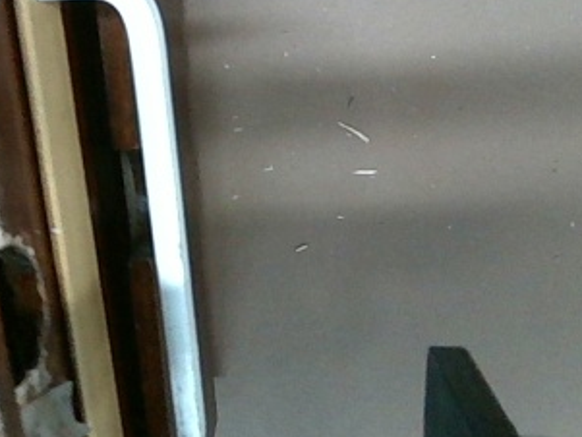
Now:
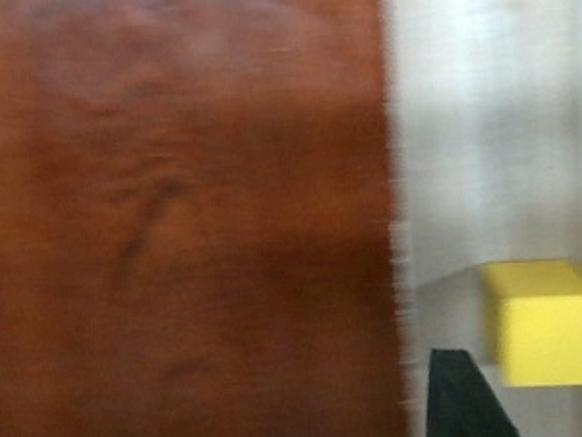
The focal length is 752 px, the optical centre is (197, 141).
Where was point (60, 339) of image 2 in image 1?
out of view
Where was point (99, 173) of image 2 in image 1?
out of view
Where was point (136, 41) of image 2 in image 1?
out of view
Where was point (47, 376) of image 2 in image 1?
out of view
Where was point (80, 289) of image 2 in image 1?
out of view
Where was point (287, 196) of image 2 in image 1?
out of view
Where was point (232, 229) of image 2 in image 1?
out of view
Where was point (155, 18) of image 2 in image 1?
out of view
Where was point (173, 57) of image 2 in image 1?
out of view
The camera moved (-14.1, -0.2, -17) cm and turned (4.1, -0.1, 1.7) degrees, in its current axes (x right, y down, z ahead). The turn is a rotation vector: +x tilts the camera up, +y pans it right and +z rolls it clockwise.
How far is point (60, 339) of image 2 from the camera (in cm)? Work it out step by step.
Match in image 1: out of view, so can't triangulate
Depth by eye ≈ 36.5 cm
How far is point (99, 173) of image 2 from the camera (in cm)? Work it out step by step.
Match in image 1: out of view, so can't triangulate
Depth by eye ≈ 34.2 cm
